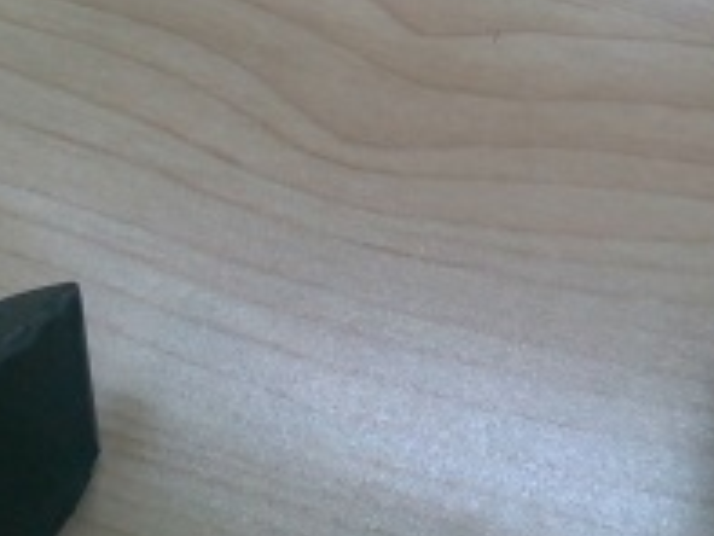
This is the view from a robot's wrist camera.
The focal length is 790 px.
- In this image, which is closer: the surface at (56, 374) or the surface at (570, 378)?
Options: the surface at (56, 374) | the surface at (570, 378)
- the surface at (56, 374)
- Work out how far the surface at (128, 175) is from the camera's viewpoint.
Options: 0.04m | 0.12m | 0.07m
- 0.12m
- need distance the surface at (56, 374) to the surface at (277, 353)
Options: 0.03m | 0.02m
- 0.03m
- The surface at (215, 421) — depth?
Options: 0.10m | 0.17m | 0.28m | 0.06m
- 0.10m
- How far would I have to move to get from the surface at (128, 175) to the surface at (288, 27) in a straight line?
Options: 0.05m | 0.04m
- 0.04m
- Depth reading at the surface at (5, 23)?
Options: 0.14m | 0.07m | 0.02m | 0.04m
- 0.14m
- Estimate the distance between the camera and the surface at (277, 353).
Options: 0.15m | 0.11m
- 0.11m
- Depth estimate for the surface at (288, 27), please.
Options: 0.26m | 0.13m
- 0.13m
